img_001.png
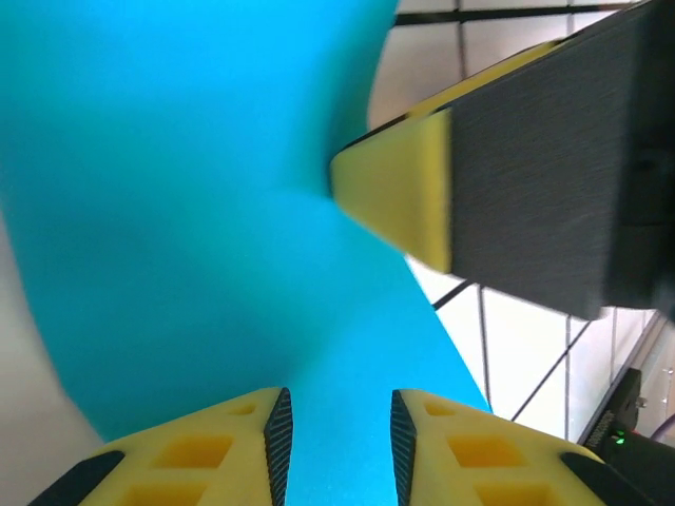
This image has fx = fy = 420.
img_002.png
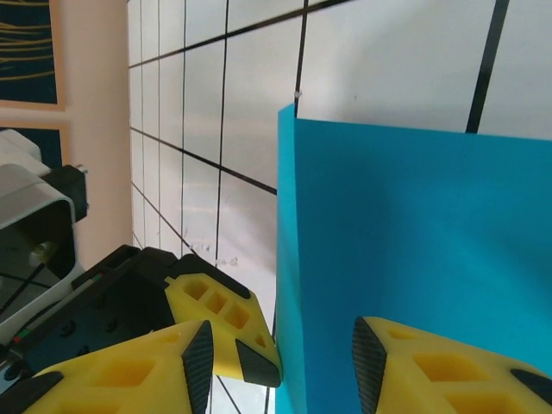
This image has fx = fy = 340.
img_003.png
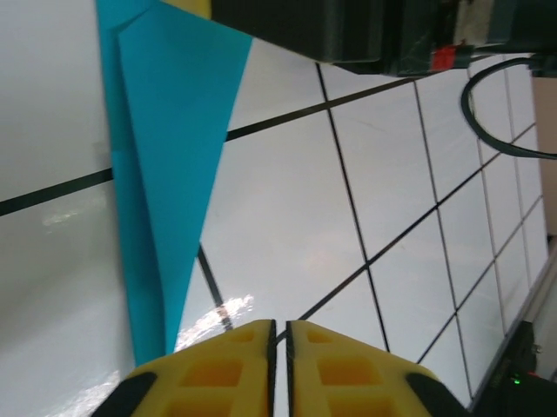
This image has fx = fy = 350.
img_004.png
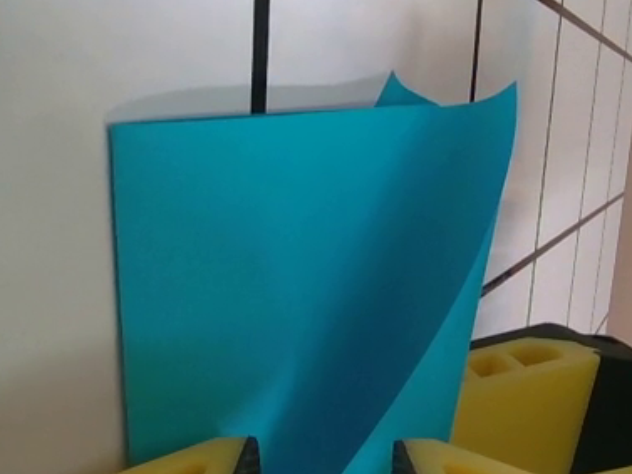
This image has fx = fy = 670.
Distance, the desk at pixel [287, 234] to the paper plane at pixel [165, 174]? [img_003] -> roughly 0.069 m
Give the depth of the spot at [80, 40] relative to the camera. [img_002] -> roughly 0.570 m
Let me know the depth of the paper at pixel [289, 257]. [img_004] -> roughly 0.104 m
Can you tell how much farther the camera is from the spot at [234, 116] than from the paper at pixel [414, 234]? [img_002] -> roughly 0.138 m
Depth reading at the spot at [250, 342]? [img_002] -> roughly 0.145 m
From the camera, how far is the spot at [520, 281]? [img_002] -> roughly 0.099 m
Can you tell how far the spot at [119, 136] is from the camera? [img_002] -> roughly 0.639 m
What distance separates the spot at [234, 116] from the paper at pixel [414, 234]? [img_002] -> roughly 0.177 m
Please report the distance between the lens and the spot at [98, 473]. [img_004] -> roughly 0.084 m
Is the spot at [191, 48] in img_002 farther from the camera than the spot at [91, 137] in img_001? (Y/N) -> Y
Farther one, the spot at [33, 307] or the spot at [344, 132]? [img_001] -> the spot at [344, 132]
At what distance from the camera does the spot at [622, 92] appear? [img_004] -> roughly 0.447 m
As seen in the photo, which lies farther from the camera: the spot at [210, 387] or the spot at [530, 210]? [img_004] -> the spot at [530, 210]
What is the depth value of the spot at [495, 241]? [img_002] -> roughly 0.102 m
